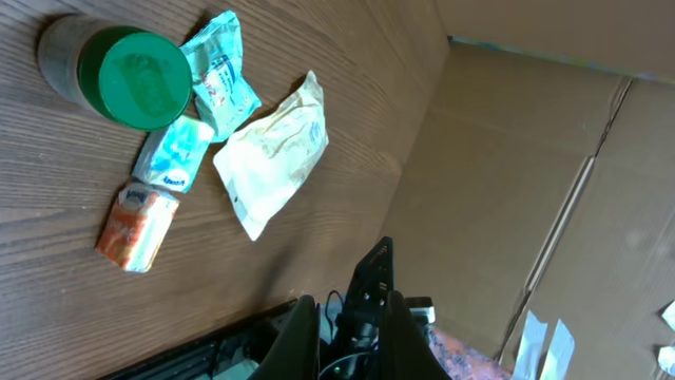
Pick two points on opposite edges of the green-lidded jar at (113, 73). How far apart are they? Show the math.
True size ≈ 5.8 cm
Opposite edges: (99, 113), (130, 27)
Size in pixels = √((130 - 99)² + (113 - 27)²) = 91 px
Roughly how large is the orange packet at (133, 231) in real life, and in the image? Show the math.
True size ≈ 7.5 cm
Opposite edges: (118, 264), (154, 188)
Size in pixels = √((154 - 118)² + (264 - 188)²) = 84 px
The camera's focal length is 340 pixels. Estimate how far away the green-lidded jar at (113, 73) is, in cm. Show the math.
Distance from the camera = focal length · true size / size in pixels = 340 · 5.8 / 91 = 21.7 cm
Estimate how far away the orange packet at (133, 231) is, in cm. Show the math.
Distance from the camera = focal length · true size / size in pixels = 340 · 7.5 / 84 = 30.4 cm
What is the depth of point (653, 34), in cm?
66.6
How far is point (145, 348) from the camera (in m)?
0.426
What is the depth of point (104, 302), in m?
0.355
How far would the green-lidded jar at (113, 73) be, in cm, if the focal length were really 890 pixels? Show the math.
Distance from the camera = focal length · true size / size in pixels = 890 · 5.8 / 91 = 56.7 cm
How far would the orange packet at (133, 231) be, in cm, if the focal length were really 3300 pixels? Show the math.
Distance from the camera = focal length · true size / size in pixels = 3300 · 7.5 / 84 = 294.6 cm
